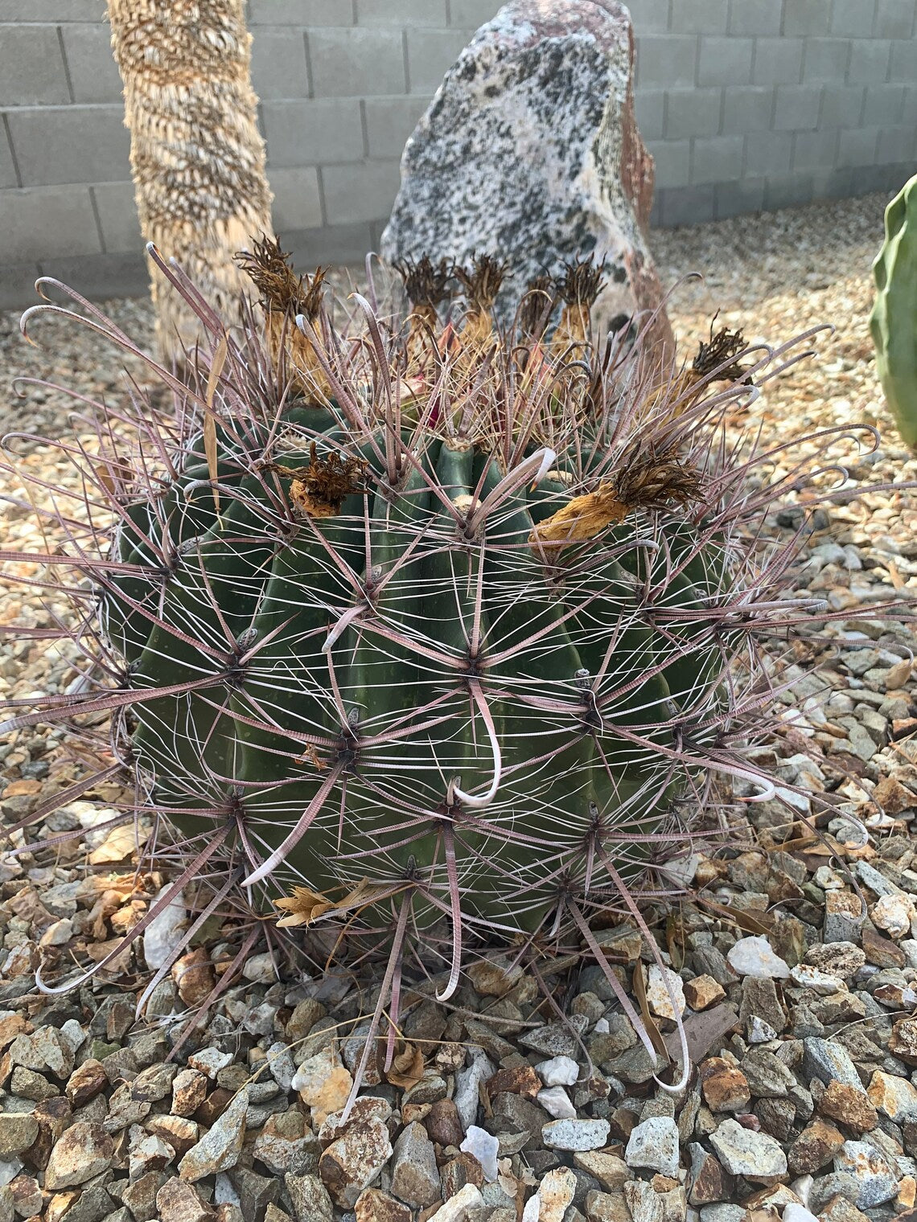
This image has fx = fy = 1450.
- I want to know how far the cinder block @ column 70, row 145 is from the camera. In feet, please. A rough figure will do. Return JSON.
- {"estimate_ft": 15}
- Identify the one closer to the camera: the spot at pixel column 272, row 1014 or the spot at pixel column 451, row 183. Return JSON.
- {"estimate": "spot at pixel column 272, row 1014"}
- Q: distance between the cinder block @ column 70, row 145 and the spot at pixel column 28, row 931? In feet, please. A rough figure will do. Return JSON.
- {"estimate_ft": 11}
